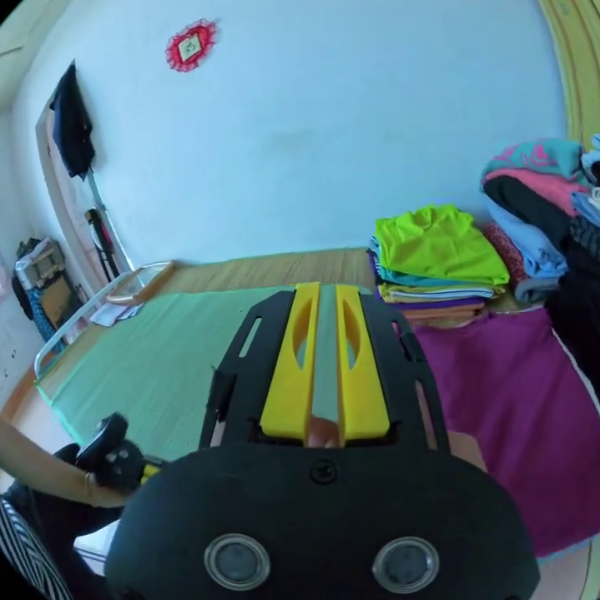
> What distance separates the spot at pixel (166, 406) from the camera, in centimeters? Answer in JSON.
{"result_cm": 65.7}
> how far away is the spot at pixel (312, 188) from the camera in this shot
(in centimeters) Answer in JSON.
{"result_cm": 110.6}
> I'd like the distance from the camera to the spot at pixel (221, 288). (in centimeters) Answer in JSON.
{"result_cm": 122.3}
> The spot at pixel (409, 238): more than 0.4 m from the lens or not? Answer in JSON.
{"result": true}
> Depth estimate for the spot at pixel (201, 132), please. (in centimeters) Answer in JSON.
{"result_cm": 104.6}
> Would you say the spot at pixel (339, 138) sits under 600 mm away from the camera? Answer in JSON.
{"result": false}
